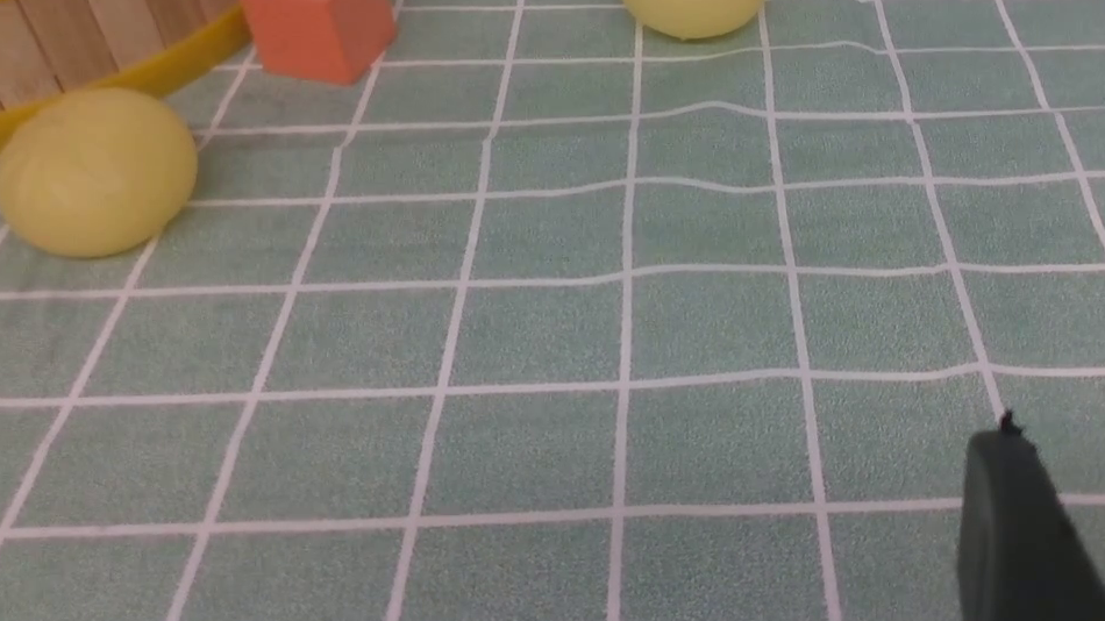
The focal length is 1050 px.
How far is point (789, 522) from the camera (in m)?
0.24
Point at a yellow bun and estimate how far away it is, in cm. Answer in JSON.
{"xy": [95, 164], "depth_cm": 32.4}
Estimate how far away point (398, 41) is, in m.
0.42
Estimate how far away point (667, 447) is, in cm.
25.3
